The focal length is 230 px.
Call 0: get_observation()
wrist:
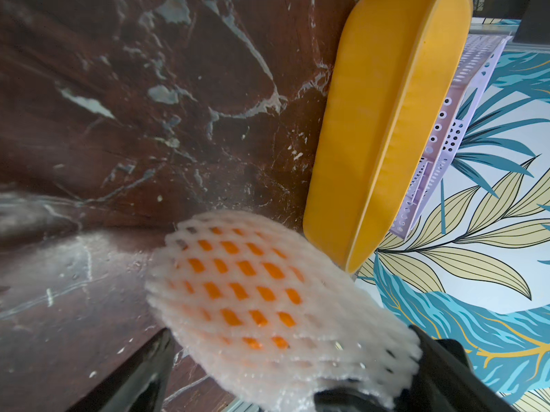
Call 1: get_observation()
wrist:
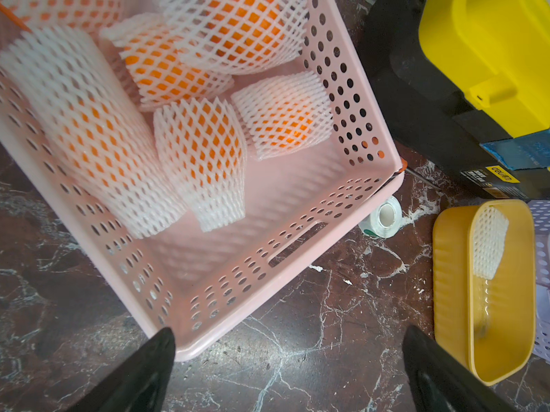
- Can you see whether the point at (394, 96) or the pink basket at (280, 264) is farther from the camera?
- The point at (394, 96), I'd say.
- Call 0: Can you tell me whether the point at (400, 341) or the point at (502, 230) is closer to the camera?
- Pretty sure it's the point at (400, 341).
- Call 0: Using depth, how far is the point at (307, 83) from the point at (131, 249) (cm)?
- 15.5 cm
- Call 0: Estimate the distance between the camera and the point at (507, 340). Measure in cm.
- 49.0 cm or so.
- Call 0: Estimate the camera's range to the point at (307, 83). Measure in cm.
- Somewhere near 17.4 cm.
